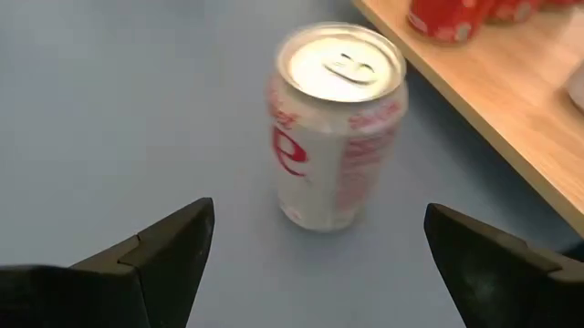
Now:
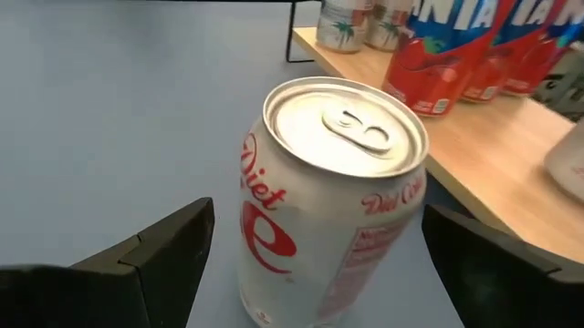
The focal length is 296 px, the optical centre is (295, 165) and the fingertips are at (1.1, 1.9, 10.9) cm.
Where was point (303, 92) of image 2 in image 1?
[311, 40]
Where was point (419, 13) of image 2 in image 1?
out of view
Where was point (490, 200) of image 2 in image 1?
[498, 124]
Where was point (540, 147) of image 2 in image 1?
[569, 66]
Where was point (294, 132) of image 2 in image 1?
[302, 74]
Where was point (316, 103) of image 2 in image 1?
[321, 49]
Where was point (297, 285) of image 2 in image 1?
[312, 185]
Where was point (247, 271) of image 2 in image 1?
[279, 177]
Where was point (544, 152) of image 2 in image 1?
[569, 72]
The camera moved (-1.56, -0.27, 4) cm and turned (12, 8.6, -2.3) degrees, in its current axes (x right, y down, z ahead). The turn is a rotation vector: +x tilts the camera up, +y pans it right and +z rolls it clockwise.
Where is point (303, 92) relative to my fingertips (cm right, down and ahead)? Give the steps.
Match in image 1: (311, 40)
Lens distortion: small
Corrected for the turn = (311, 40) rotated by (-12, -8.6, 2.3) degrees = (270, 108)
Shift in x = 270 - 303 = -33 px
Pixels from centre = 270 - 295 = -25 px
Depth = (focal length × move right - pixels from centre × move ahead) / shift = (296 × (-1.56) - (-25) × 4) / (-33) = (-461.76 - (-100)) / (-33) = -361.76 / (-33) = 11.0 cm
Right of the camera = (x - centre x) × depth / focal length = (303 - 295) × 11.0 / 296 = 0.3 cm
Down from the camera = (y - centre y) × depth / focal length = (92 - 165) × 11.0 / 296 = -2.7 cm
Offset = (right, down, depth) - fingertips = (0.3, -2.7, 11.0) - (1.1, 1.9, 10.9) = (-0.8, -4.6, 0.1) cm
Between the fingers? no
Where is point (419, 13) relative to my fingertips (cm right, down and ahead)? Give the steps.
Match in image 1: out of view, so can't triangulate
Depth ≈ 21.5 cm
Right of the camera ≈ 9.1 cm
Down from the camera ≈ -11.2 cm
Offset = (right, down, depth) - fingertips = (9.1, -11.2, 21.5) - (1.1, 1.9, 10.9) = (8.0, -13.1, 10.6) cm
Between the fingers? no
